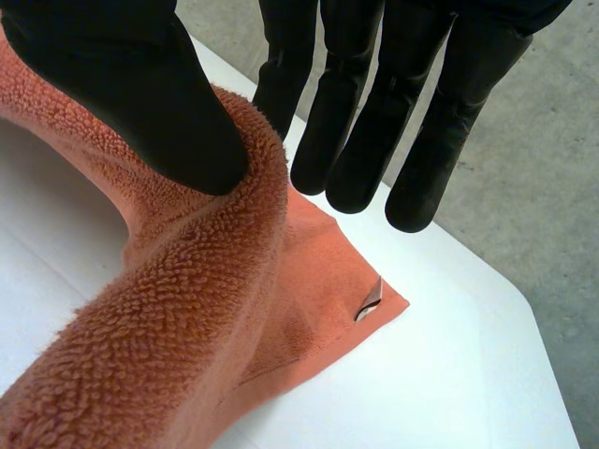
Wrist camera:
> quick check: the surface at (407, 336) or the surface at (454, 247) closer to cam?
the surface at (407, 336)
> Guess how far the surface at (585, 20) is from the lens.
19.6 inches
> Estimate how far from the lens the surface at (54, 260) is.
8.8 inches
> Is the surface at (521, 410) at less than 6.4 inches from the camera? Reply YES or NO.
NO
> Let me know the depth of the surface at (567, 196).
22.8 inches
